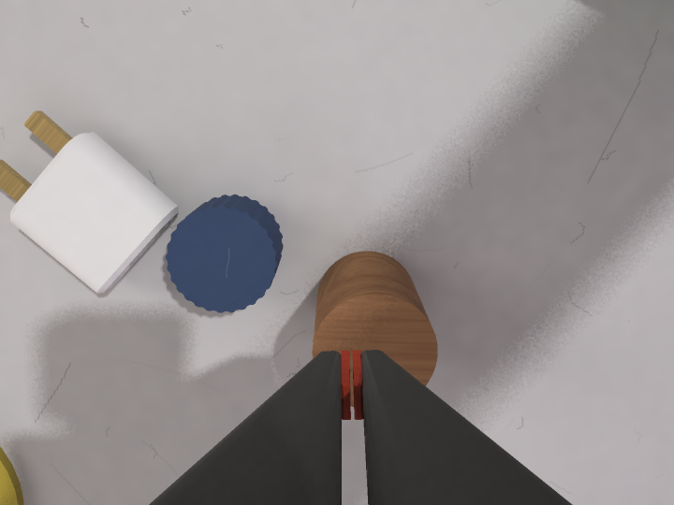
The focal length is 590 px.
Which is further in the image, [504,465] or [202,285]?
[202,285]

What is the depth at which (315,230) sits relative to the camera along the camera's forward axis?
0.213 metres

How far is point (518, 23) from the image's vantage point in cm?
19.5

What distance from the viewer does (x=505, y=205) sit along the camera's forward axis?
210 millimetres

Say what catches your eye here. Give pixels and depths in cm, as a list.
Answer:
- cylinder (374,314): 16.8 cm
- cap (225,253): 18.9 cm
- plug (87,206): 19.1 cm

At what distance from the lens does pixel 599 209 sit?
211 millimetres

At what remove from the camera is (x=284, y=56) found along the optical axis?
19.8 cm

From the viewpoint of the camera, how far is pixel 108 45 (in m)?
0.197

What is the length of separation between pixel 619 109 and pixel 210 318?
0.163 meters

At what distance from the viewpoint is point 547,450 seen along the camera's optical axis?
0.235m

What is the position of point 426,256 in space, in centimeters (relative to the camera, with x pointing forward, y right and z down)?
(21.5, 3.3, 0.2)

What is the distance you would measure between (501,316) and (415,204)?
5.4 centimetres

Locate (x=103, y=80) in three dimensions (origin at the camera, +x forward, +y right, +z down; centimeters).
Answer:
(19.9, -7.9, -5.8)

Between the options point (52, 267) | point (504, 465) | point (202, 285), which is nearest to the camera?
point (504, 465)

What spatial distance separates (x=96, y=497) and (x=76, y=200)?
0.127m

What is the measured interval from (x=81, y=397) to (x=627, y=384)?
0.693 feet

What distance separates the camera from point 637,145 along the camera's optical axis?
0.674 feet

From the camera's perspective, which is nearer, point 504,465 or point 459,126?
point 504,465
